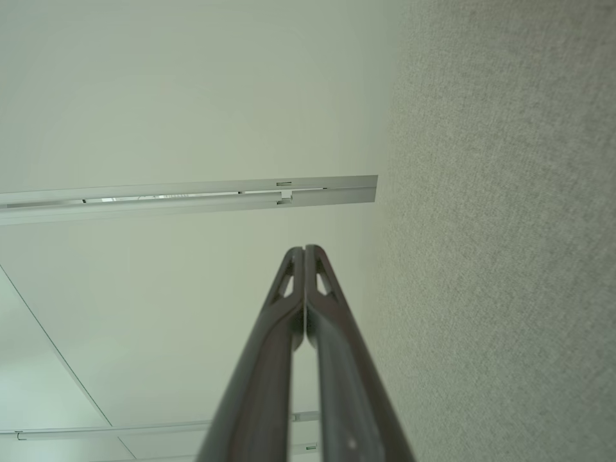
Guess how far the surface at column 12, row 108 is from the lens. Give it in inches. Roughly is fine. Looking through the camera, the surface at column 12, row 108 is about 24 in away.
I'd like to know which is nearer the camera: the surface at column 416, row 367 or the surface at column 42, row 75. Between the surface at column 416, row 367 and the surface at column 42, row 75, the one closer to the camera is the surface at column 416, row 367.
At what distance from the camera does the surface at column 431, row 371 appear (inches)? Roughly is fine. Measured from the camera, the surface at column 431, row 371 is 10 in away.
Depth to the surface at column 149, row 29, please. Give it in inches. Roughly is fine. The image puts the surface at column 149, row 29 at a depth of 22 in.
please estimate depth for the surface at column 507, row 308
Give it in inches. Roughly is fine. The camera is separated from the surface at column 507, row 308 by 7 in.
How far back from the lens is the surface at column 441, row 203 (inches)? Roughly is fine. The surface at column 441, row 203 has a depth from the camera of 9 in.
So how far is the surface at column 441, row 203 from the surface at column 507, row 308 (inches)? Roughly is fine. Measured point to point, the surface at column 441, row 203 and the surface at column 507, row 308 are 4 in apart.
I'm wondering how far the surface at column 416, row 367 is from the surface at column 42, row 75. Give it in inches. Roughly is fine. The distance from the surface at column 42, row 75 to the surface at column 416, row 367 is 32 in.
